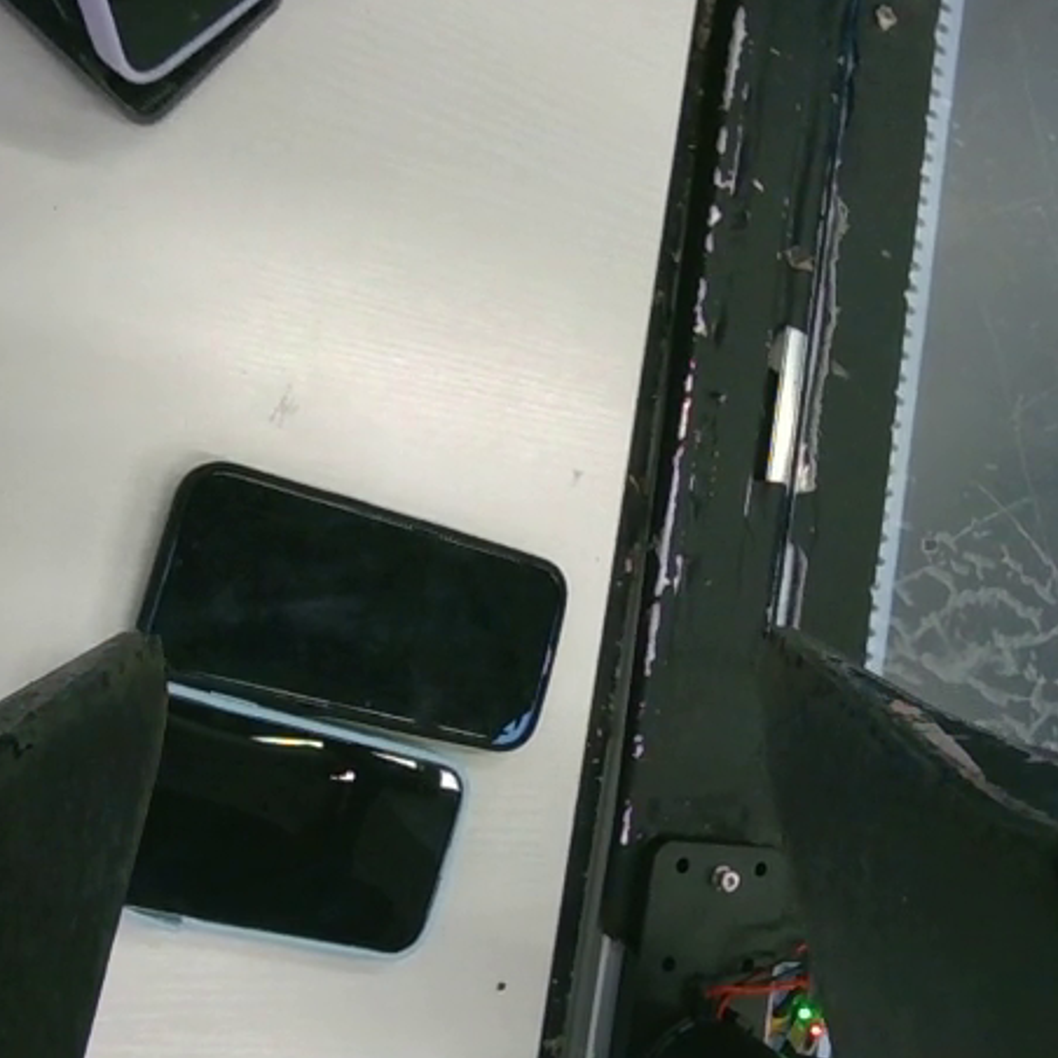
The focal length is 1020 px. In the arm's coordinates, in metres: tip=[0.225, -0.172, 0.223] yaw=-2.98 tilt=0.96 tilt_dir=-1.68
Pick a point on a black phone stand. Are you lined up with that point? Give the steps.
Black phone stand: pixel (43, 5)
Where the gripper would land if it went straight down: (248, 600)
Gap right in the image ≈ -0.065 m
Gap up in the image ≈ 0.190 m
Image right, in the arm's axes = (cos(yaw), sin(yaw)) = (cos(-2.98), sin(-2.98)) = (-0.987, -0.161)
Image up, in the arm's axes = (-sin(yaw), cos(yaw)) = (0.161, -0.987)
Move = gap right · image right + gap up · image up = -0.065 · (-0.987, -0.161) + 0.190 · (0.161, -0.987) = (0.095, -0.177) m
New position = tip + move = (0.225, -0.172) + (0.095, -0.177) = (0.320, -0.349) m
Distance to move = √(0.095² + (-0.177)²) = 0.201 m
Lined up (within 0.02 m)? 0.201 ≥ 0.02, so no
